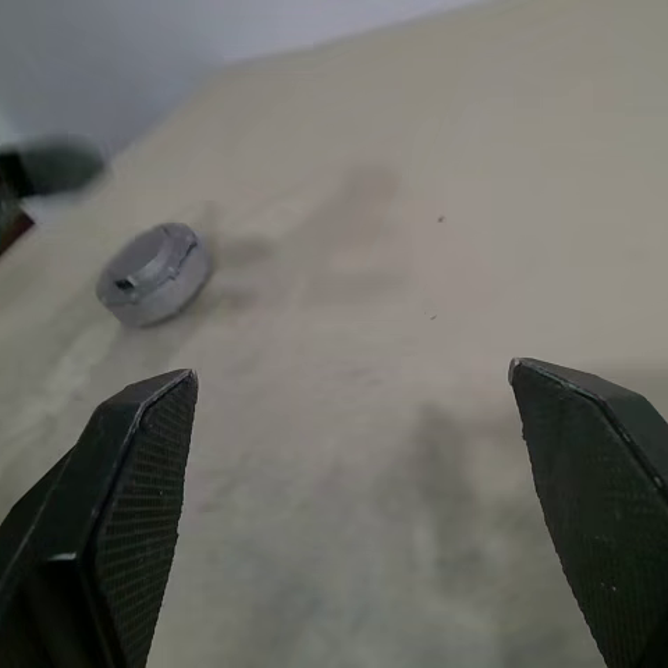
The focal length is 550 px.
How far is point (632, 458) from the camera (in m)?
0.067
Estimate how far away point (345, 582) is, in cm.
20.5
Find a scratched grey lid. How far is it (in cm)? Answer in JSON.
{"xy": [156, 274], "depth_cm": 39.0}
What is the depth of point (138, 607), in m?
0.070
